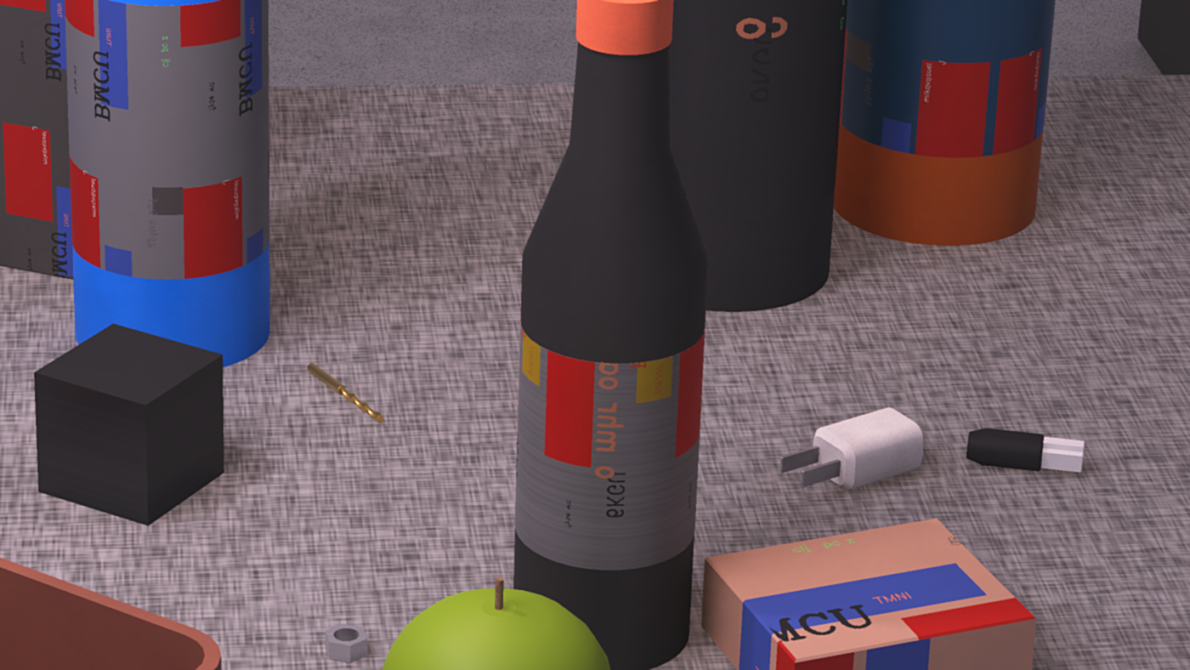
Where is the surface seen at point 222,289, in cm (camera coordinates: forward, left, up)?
(141.0, 14.2, 1.7)

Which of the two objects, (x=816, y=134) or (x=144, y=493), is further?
(x=816, y=134)

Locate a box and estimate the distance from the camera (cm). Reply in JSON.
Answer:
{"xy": [865, 605], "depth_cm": 121.7}

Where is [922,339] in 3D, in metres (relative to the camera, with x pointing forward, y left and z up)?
(1.467, -0.130, -0.002)

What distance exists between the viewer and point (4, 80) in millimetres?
1463

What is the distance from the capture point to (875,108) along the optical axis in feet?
5.04

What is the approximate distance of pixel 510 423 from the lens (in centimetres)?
139.0

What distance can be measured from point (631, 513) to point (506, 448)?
0.580 feet

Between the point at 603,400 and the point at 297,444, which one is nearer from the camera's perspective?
the point at 603,400

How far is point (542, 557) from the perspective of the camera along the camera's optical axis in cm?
121.6

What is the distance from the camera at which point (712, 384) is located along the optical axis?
4.674ft

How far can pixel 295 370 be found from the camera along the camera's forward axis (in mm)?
1424

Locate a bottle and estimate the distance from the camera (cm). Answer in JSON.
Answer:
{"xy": [614, 354], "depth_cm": 117.5}

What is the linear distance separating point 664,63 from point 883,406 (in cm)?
29.3

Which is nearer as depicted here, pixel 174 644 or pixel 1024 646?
pixel 174 644

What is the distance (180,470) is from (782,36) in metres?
0.30

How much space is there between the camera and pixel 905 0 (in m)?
1.51

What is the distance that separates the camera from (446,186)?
1.59m

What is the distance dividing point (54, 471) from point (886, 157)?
403 millimetres
